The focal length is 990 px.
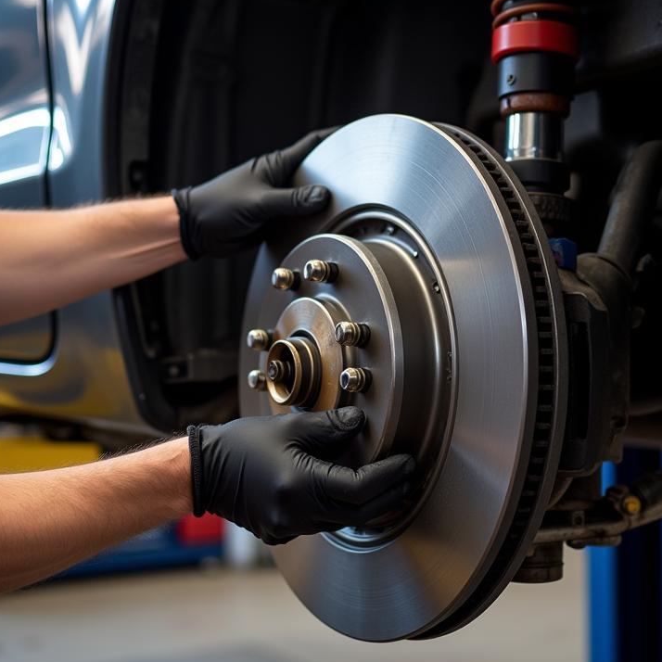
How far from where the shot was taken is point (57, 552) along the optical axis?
709 mm

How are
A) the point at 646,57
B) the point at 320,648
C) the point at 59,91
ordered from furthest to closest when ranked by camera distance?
1. the point at 320,648
2. the point at 59,91
3. the point at 646,57

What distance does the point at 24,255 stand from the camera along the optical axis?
105 centimetres

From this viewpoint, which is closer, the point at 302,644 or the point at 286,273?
the point at 286,273

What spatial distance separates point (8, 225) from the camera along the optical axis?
1.07m

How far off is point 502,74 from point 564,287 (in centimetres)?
20

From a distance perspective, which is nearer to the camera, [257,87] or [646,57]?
[646,57]

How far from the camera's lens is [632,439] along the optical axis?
1.11 metres

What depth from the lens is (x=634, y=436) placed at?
109 cm

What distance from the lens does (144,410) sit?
3.31 feet

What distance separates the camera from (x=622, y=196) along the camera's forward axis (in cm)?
77

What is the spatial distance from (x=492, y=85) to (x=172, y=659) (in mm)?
2257

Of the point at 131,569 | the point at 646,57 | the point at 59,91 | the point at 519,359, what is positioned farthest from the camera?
the point at 131,569

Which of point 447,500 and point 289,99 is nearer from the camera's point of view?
point 447,500

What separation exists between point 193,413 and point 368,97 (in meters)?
0.40

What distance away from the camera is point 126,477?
73 centimetres

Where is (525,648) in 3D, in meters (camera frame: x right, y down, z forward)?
(0.58, 0.95, 2.91)

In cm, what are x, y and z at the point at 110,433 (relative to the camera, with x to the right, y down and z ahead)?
(-31, 15, 142)

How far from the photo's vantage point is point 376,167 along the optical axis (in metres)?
0.76

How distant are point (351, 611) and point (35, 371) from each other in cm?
54

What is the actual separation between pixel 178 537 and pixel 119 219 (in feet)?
10.4

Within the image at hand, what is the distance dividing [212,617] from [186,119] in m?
2.60

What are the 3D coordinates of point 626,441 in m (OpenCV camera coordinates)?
(0.37, 0.14, 1.22)
